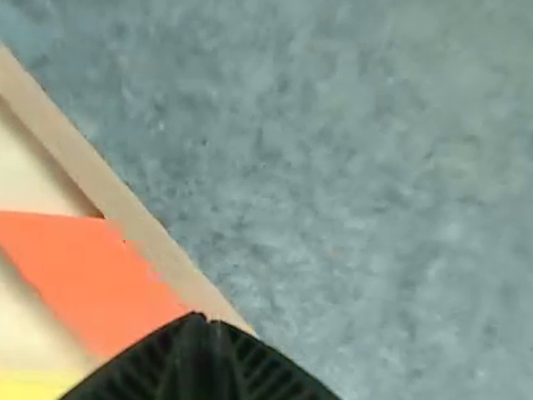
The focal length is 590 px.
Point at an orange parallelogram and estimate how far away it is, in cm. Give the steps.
Position in the image: (74, 266)
Endpoints: (41, 296), (117, 230)
Apparent span = √((117 − 41)² + (296 − 230)²) = 101 px
Physical span ≈ 2.6 cm
Distance from the camera = focal length × physical span ÷ apparent span = 590 × 2.6 ÷ 101 = 15.2 cm
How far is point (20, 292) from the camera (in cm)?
16.0
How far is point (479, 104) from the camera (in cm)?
19.4
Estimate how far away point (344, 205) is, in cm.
18.1
